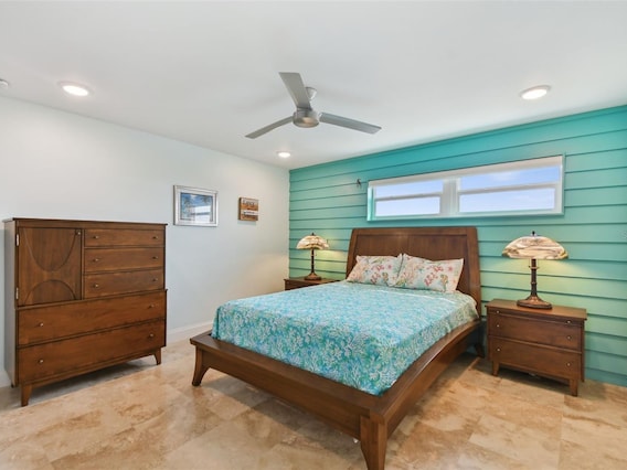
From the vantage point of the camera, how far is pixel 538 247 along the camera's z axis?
2.95 metres

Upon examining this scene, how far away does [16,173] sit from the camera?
285 cm

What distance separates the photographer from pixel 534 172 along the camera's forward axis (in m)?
3.39

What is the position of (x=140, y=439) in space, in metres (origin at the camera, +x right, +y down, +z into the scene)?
(-1.12, 1.33, 2.06)

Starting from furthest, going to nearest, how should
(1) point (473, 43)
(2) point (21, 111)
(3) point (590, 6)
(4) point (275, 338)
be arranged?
(2) point (21, 111), (4) point (275, 338), (1) point (473, 43), (3) point (590, 6)

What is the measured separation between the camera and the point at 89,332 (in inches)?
111

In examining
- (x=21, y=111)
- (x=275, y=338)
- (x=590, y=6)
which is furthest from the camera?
(x=21, y=111)

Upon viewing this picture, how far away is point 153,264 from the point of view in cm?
324

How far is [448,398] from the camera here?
2649mm

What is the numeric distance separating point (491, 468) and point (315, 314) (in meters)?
1.37

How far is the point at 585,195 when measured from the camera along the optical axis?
3.09 metres

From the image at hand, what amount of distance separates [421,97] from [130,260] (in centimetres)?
307

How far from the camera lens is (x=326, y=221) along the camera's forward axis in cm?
516

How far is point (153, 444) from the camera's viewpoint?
2.02 m

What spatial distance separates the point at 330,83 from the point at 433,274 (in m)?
2.32

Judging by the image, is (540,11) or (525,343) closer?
(540,11)

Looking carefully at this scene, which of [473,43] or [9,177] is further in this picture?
[9,177]

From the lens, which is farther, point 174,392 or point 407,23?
point 174,392

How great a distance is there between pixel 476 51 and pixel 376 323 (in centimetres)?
192

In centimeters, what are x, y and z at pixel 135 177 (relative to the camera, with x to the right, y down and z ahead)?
(-206, -67, 368)

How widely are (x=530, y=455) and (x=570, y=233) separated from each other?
7.03ft

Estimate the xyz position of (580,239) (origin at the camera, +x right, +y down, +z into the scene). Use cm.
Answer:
(253, 5, 311)

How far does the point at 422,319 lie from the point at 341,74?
1.96 m
